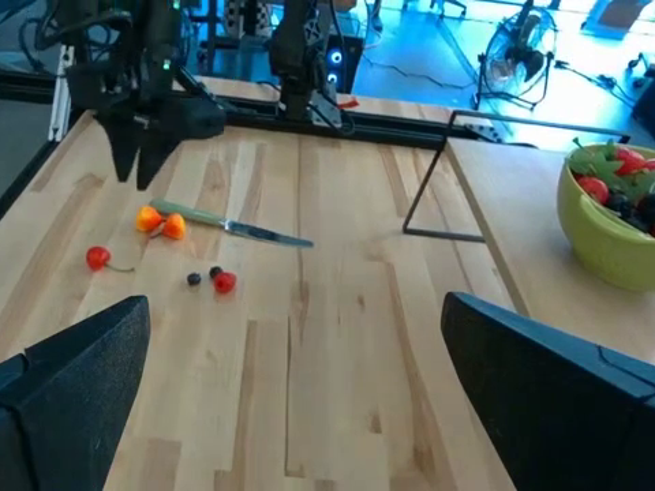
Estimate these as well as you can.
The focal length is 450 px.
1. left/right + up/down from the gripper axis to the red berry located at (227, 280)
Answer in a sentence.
The sideways and vertical offset from the gripper's axis to the red berry located at (227, 280) is 5.3 cm to the left and 15.3 cm down.
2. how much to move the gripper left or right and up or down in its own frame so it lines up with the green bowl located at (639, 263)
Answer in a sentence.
The alignment correction needed for the green bowl located at (639, 263) in the gripper's own frame is 24.5 cm to the right and 6.2 cm down.
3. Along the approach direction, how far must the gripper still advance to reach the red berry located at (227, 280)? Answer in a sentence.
In the pointing direction, the distance still to close between the jaws and the red berry located at (227, 280) is 35.0 cm.
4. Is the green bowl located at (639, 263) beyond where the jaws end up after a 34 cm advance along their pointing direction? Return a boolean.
false
